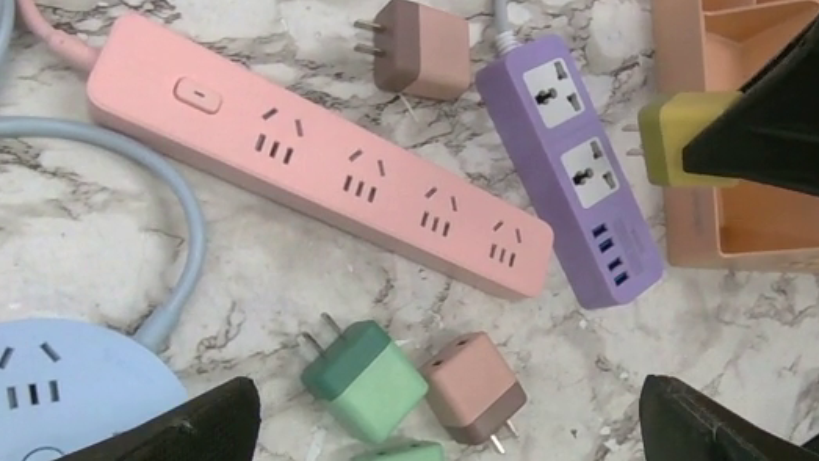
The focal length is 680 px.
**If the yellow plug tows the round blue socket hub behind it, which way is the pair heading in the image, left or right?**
right

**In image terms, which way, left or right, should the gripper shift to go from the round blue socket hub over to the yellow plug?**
right

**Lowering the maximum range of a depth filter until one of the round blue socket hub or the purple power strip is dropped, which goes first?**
the purple power strip

